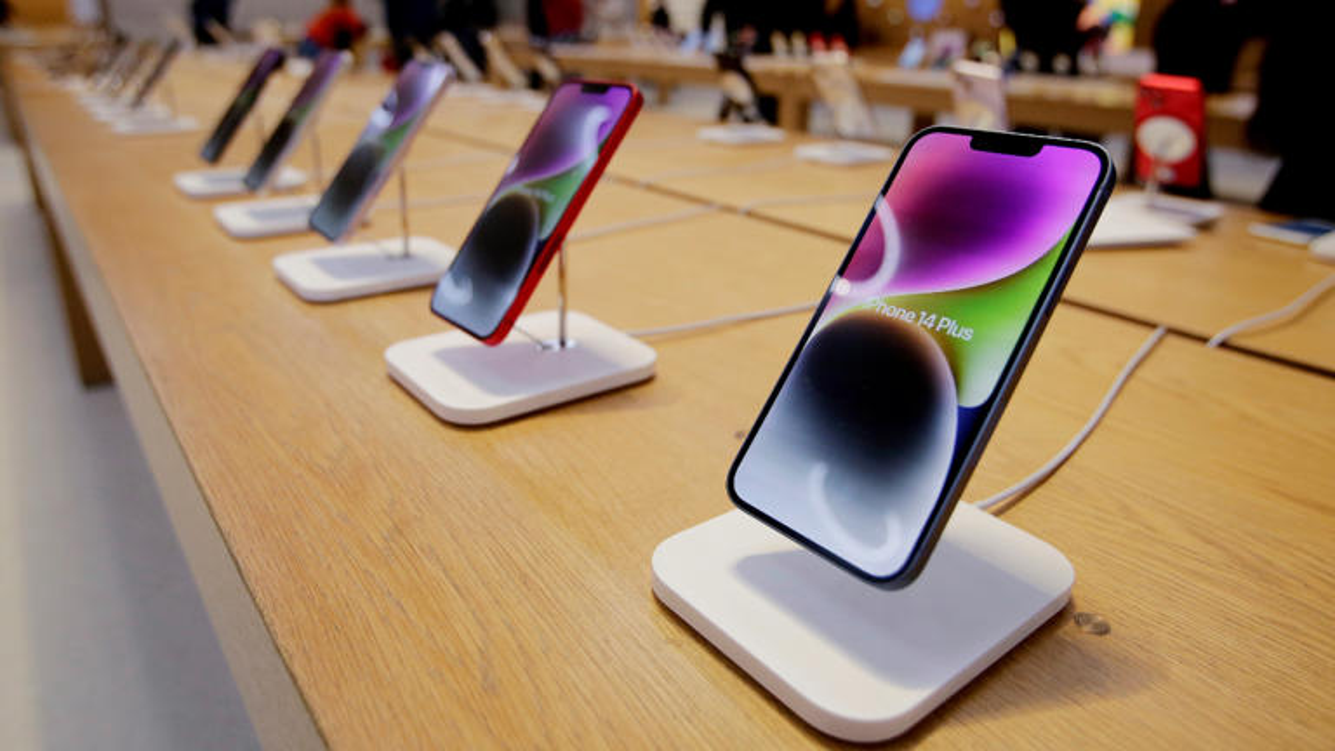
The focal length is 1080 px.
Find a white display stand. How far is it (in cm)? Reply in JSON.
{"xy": [856, 619], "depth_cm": 35.8}
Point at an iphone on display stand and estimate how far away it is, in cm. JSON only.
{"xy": [897, 447], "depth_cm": 35.7}
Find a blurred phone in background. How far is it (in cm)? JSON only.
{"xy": [1170, 134], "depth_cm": 106.0}
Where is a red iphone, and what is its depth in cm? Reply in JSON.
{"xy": [536, 206], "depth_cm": 53.7}
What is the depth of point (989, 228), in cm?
37.1
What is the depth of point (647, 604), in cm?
38.7
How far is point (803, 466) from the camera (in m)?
0.377
